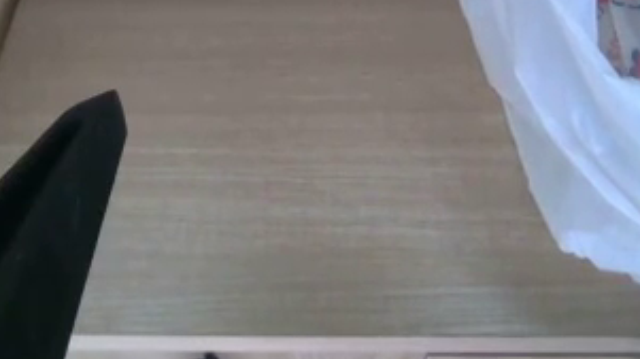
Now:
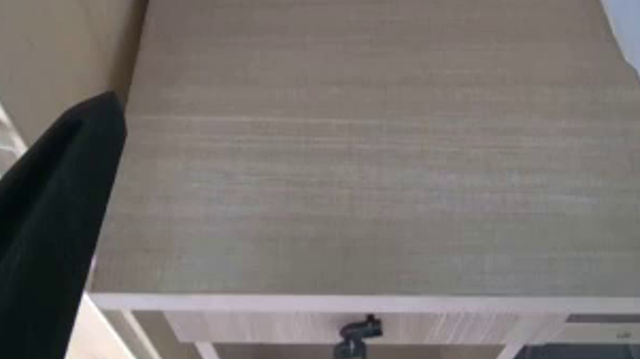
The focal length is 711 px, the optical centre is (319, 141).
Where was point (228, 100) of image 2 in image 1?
hidden
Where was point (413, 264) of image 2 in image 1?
[242, 301]
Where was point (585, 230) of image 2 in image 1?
[427, 264]
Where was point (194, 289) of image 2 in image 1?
hidden
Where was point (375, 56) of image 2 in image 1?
[233, 81]
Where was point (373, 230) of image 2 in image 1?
[205, 265]
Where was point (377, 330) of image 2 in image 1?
out of view
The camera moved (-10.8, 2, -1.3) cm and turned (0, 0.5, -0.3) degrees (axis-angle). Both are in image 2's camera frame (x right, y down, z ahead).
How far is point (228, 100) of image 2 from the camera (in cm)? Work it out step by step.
Match in image 1: hidden, so can't triangulate
Estimated depth: about 50.6 cm
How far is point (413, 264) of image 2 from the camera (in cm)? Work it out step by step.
Match in image 1: (242, 301)
Lens distortion: small
Without the rotation = (242, 301) rotated by (0, -0.5, 0.3) degrees = (235, 301)
Parallax in x = 235 - 413 = -178 px
Pixels from centre = 235 - 319 = -84 px
Depth = (focal length * move right - pixels from centre * move ahead) / parallax = (711 * (-10.8) - (-84) * (-1.3)) / (-178) = (-7678.8 - 109.2) / (-178) = -7788 / (-178) = 43.8 cm
